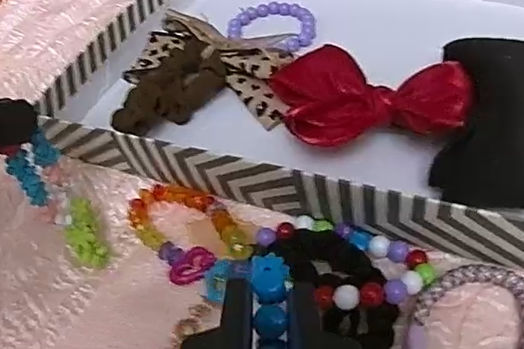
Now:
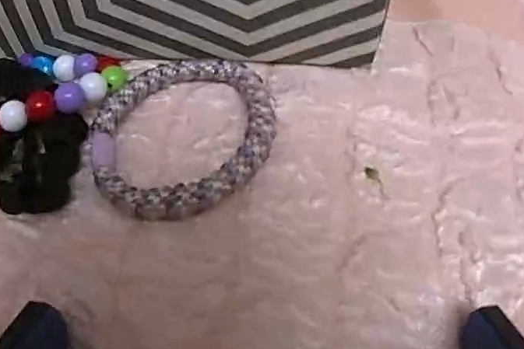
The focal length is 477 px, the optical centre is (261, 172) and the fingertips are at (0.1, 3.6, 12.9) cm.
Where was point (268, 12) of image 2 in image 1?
out of view
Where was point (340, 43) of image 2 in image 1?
out of view
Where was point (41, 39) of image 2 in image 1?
[363, 220]
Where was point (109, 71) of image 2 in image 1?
[423, 268]
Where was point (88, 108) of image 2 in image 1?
[406, 300]
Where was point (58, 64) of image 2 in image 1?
[374, 242]
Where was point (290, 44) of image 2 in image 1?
out of view
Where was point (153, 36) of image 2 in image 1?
[460, 243]
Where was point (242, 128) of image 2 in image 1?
[516, 336]
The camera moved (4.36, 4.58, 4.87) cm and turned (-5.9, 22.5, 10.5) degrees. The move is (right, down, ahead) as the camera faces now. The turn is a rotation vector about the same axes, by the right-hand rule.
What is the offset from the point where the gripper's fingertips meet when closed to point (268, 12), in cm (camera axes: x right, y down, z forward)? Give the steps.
In image 1: out of view, so can't triangulate
Depth by eye ≈ 14.1 cm
Right of the camera ≈ 0.2 cm
Down from the camera ≈ -5.0 cm
Offset = (right, down, depth) - fingertips = (0.2, -5.0, 14.1) - (0.1, 3.6, 12.9) = (0.1, -8.6, 1.2) cm
Would the fingertips close on that exact spot? no
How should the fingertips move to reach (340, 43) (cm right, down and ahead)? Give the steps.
In image 1: out of view, so can't triangulate
Depth by eye ≈ 15.2 cm
Right of the camera ≈ 2.6 cm
Down from the camera ≈ -4.3 cm
Offset = (right, down, depth) - fingertips = (2.6, -4.3, 15.2) - (0.1, 3.6, 12.9) = (2.5, -7.9, 2.3) cm
Would the fingertips close on that exact spot? no
